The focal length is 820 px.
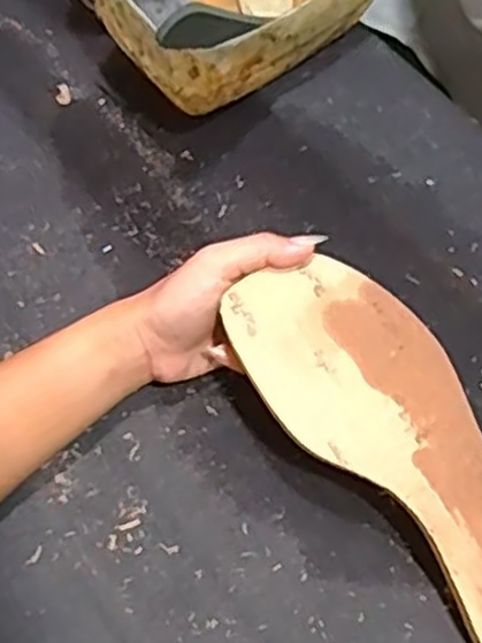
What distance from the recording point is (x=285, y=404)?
15.65 inches

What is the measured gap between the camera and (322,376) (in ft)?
1.314

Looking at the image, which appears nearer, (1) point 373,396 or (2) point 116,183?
(1) point 373,396

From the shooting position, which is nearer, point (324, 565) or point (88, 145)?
point (324, 565)

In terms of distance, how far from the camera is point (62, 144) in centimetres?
55.7

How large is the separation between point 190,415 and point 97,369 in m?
0.065

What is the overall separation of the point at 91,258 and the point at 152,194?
8.3cm

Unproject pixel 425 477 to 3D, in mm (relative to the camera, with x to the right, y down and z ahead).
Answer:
(89, 75, 390)

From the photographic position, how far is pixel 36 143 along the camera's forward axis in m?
0.546

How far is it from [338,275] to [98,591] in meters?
0.198

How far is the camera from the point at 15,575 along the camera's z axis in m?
0.411

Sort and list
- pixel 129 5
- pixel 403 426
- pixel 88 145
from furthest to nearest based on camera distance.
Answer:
pixel 88 145 > pixel 129 5 > pixel 403 426

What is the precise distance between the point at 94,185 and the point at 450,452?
28.3 centimetres

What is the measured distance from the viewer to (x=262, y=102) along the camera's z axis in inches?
22.21

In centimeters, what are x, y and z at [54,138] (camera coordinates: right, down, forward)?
(-12.3, -12.1, 55.8)

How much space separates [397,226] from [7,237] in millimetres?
240

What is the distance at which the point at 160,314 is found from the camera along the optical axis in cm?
40.8

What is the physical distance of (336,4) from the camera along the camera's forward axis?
20.93 inches

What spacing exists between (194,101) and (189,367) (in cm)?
18.8

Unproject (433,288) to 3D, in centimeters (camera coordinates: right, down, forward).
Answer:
(11.9, -2.0, 50.4)

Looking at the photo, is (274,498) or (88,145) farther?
(88,145)

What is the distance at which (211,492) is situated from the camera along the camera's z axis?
43.3cm

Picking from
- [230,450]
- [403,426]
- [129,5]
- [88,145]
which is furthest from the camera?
[88,145]
